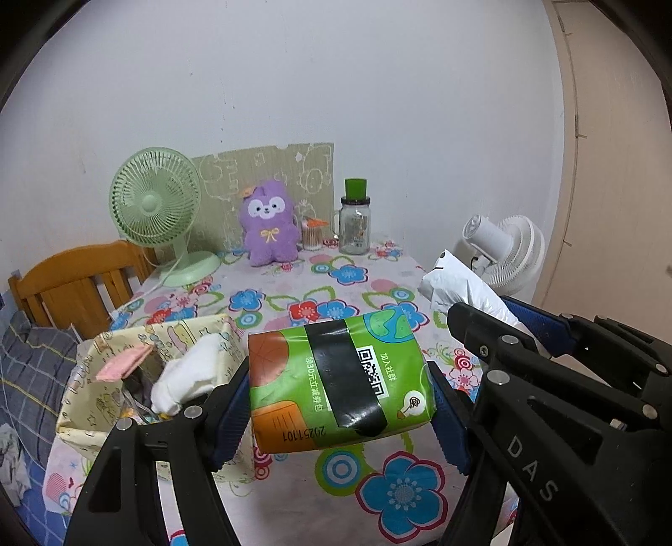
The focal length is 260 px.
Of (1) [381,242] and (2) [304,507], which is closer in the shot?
(2) [304,507]

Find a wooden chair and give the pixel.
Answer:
(72, 286)

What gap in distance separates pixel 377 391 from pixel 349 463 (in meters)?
0.18

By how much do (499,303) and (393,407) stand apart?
7.9 cm

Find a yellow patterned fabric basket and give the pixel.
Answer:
(84,403)

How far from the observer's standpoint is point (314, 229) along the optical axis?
64.8 centimetres

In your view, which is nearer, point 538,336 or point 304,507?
point 538,336

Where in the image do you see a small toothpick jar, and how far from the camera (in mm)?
[312,233], 653 mm

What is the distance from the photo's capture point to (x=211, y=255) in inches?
24.59

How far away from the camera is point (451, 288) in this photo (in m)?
0.13

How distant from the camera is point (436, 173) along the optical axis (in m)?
0.72

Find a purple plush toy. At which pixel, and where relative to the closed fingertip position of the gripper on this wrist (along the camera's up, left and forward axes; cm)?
(269, 225), offset (19.5, 16.2, 45.0)

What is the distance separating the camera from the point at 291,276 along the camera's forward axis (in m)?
0.55

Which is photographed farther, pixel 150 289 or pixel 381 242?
pixel 381 242

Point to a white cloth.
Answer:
(189, 374)

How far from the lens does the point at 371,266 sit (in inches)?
23.09

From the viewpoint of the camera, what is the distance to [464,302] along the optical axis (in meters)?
0.12

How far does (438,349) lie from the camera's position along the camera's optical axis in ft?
1.15

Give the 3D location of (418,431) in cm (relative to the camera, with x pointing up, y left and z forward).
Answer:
(-14.8, -8.6, 23.9)

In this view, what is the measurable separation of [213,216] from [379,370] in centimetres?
70.3

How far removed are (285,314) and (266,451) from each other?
358 mm

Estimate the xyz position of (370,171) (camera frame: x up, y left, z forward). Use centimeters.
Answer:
(34.9, -9.1, 68.2)

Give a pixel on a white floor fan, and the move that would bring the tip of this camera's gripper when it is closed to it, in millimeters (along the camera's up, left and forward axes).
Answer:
(504, 248), offset (175, -519, 548)
